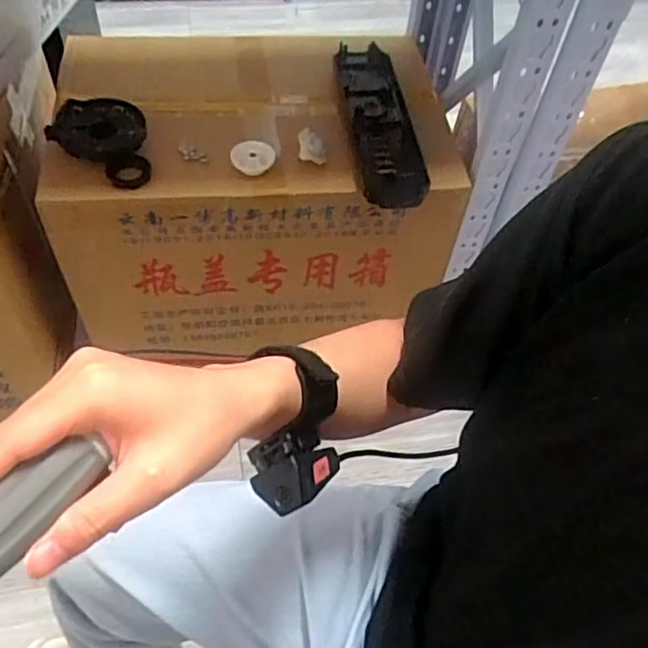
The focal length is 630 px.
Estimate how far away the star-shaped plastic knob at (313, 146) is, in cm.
84.1
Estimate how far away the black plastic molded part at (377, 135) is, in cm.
89.8
